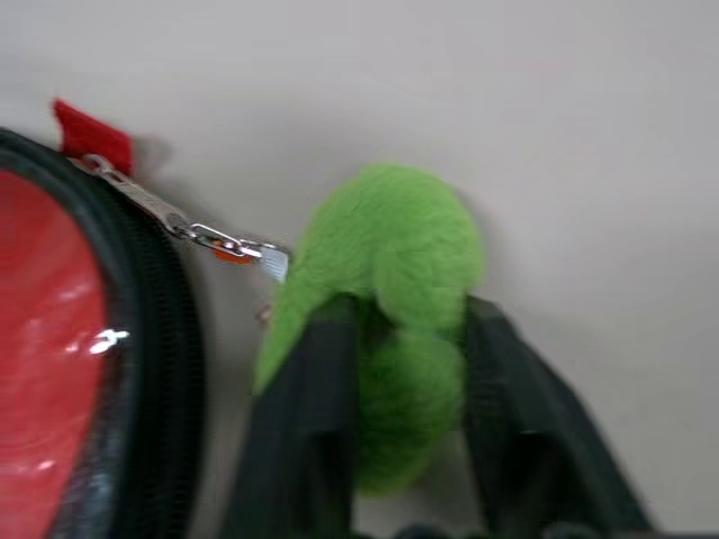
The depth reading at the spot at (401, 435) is 3.2 in.
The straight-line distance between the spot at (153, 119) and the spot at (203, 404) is 3.6 in.
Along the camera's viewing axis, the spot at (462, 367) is 3.2 in out.
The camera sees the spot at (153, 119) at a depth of 5.5 in.
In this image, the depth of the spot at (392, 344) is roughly 3.4 in.
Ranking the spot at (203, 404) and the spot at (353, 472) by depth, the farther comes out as the spot at (203, 404).
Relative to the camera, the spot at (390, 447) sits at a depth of 3.2 in.
